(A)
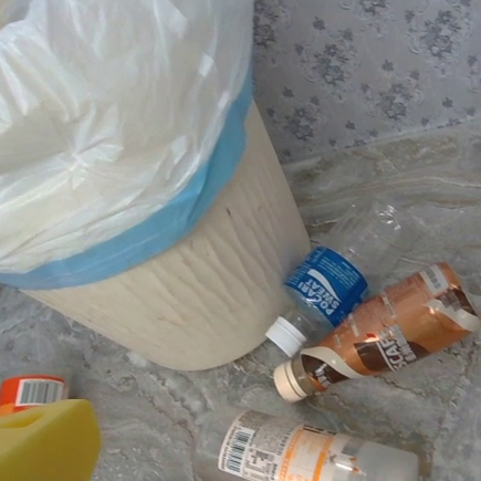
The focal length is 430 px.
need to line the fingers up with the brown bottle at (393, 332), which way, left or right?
I'm going with right.
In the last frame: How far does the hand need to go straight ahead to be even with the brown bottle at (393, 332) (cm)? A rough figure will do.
About 19 cm, forward only.
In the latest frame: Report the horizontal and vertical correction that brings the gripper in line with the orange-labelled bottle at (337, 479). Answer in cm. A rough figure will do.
Slide 2 cm right and 17 cm down.
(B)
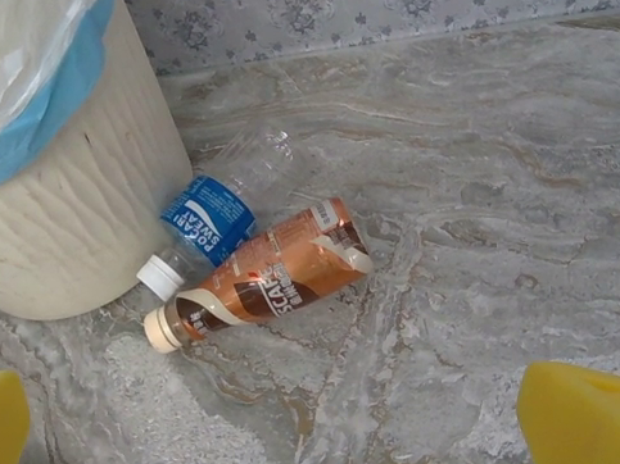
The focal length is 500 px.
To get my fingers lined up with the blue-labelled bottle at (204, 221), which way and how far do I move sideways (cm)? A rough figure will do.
Best guess: 4 cm left.
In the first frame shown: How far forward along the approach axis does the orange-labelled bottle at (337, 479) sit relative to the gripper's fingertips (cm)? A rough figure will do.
Looks like 11 cm.
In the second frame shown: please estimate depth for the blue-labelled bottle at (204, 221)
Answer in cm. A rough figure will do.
I'd say 35 cm.
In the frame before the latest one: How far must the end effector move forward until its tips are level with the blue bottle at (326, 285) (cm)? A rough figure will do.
24 cm from the fingertips.
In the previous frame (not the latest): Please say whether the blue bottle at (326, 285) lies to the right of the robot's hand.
yep
